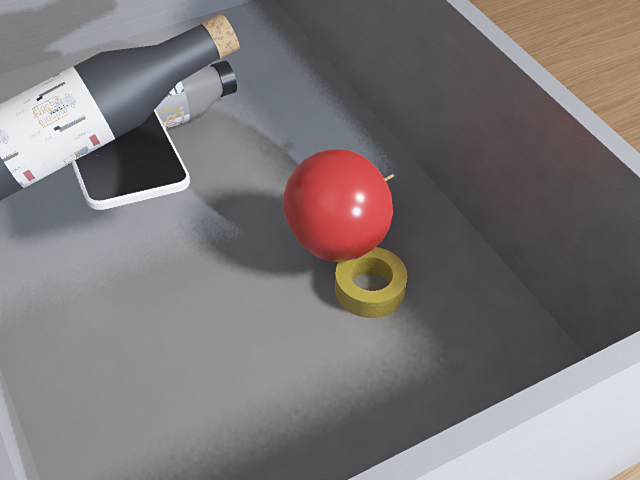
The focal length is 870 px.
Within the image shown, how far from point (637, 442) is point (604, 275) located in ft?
0.355

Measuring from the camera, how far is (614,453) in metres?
0.527

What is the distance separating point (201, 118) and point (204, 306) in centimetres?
21.0

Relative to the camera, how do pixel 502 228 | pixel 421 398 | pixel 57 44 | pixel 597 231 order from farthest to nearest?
1. pixel 57 44
2. pixel 502 228
3. pixel 421 398
4. pixel 597 231

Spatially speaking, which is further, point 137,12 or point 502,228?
point 137,12

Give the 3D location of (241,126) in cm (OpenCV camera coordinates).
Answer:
(-7.0, -10.2, 77.8)

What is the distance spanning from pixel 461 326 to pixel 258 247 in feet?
0.556

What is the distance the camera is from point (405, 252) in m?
0.686

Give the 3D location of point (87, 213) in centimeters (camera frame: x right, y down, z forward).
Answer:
(-18.9, -2.2, 70.6)

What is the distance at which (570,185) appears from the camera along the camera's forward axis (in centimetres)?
57.1

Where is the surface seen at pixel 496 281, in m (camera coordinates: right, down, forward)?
(0.136, 0.032, 0.669)

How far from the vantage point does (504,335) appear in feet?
2.088

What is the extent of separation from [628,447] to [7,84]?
2.022 feet

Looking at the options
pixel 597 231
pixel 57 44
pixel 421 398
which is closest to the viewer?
pixel 597 231

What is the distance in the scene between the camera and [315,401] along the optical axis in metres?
0.597

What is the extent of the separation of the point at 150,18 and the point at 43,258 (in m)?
0.300

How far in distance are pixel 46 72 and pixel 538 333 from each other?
51.0 cm

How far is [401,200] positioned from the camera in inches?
28.47

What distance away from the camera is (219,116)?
786mm

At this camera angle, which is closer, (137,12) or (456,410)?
(456,410)

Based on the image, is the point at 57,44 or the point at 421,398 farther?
the point at 57,44

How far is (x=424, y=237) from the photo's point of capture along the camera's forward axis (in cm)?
69.7

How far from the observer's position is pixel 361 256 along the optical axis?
0.658m
